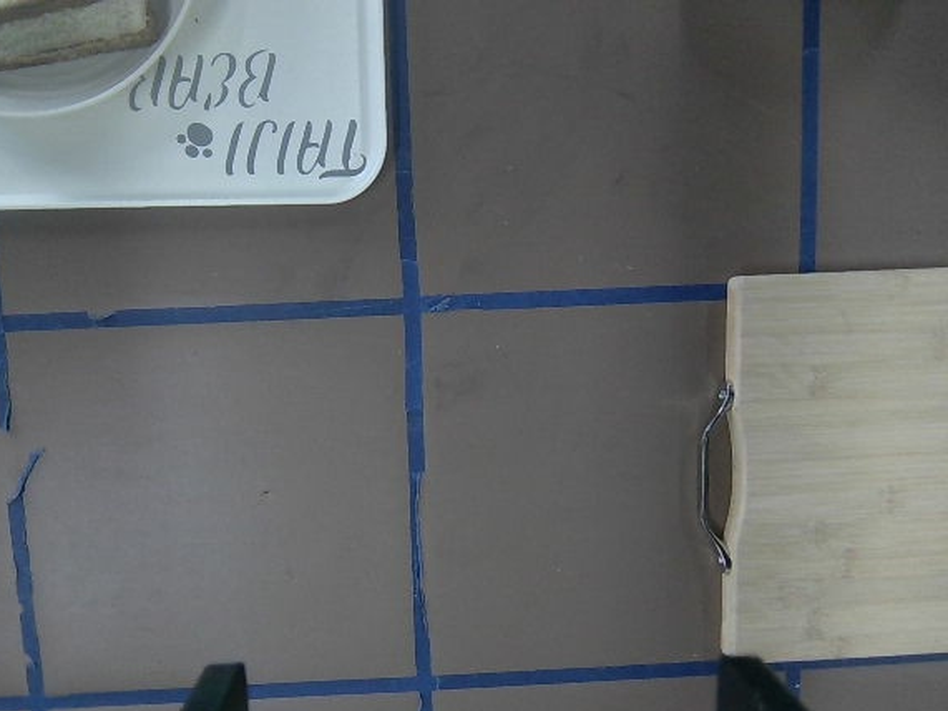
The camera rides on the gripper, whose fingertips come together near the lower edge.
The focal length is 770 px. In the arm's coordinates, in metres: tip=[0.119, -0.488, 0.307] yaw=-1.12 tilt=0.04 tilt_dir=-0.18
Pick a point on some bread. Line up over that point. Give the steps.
Bread: pixel (75, 40)
Going straight down, the gripper lands at: (428, 455)
Gap right in the image ≈ -0.186 m
Gap up in the image ≈ 0.233 m
Image right, in the arm's axes = (cos(yaw), sin(yaw)) = (cos(-1.12), sin(-1.12)) = (0.436, -0.900)
Image up, in the arm's axes = (-sin(yaw), cos(yaw)) = (0.900, 0.436)
Move = gap right × image right + gap up × image up = -0.186 × (0.436, -0.900) + 0.233 × (0.900, 0.436) = (0.129, 0.269) m
Goal = tip + move = (0.119, -0.488) + (0.129, 0.269) = (0.248, -0.219) m
Distance to move = √(0.129² + 0.269²) = 0.298 m
Lined up before the move (within 0.02 m)? 0.298 ≥ 0.02, so no
